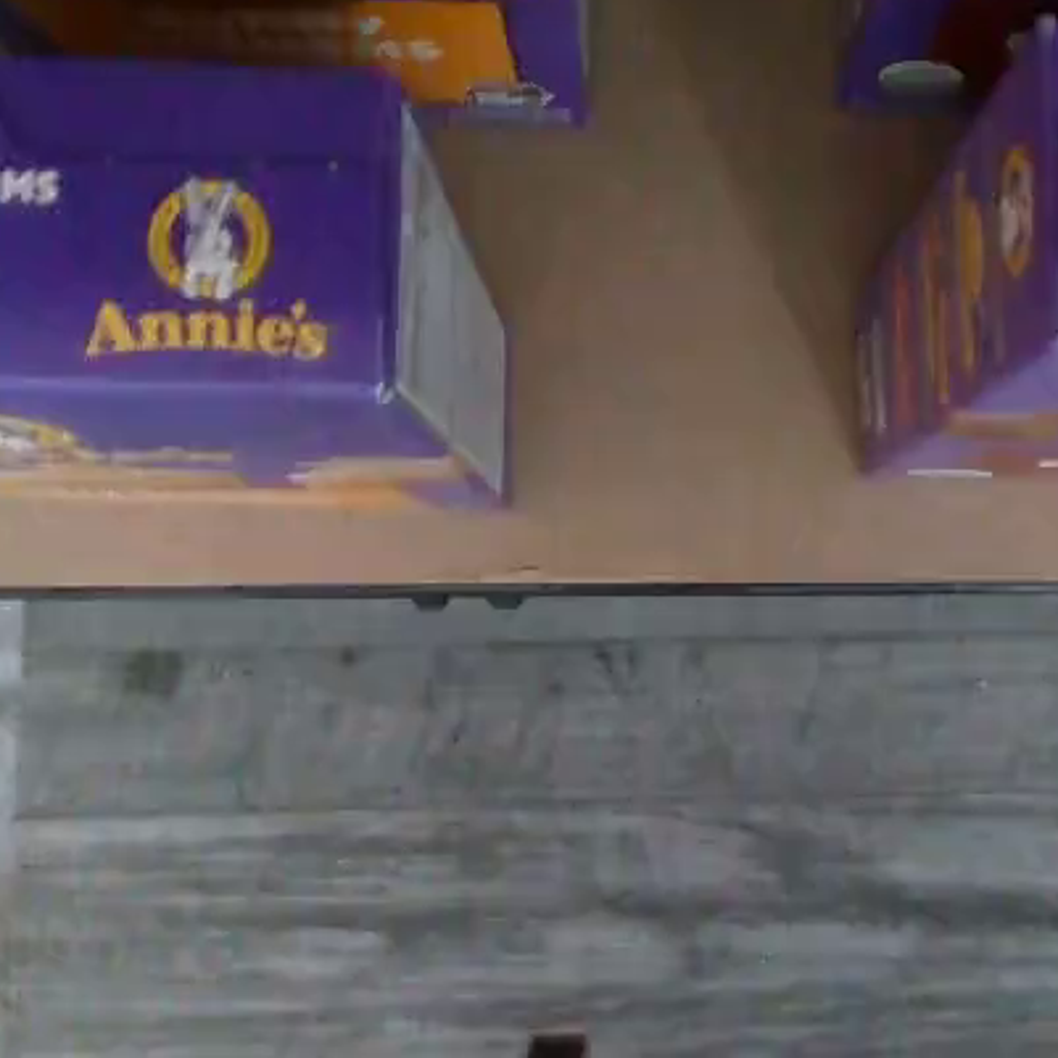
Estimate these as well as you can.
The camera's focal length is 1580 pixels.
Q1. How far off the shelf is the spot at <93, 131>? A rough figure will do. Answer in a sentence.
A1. It's 202 mm up.

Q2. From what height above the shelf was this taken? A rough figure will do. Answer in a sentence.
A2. It's 417 mm up.

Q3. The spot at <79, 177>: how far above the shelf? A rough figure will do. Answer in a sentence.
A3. It's 203 mm up.

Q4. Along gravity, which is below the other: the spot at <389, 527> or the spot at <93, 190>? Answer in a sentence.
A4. It's the spot at <389, 527>.

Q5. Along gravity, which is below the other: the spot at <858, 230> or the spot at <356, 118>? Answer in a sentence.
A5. It's the spot at <858, 230>.

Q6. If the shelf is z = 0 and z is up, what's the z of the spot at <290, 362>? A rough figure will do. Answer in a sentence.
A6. It's 203 mm up.

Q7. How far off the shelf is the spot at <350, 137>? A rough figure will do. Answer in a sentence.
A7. Its height is 201 mm.

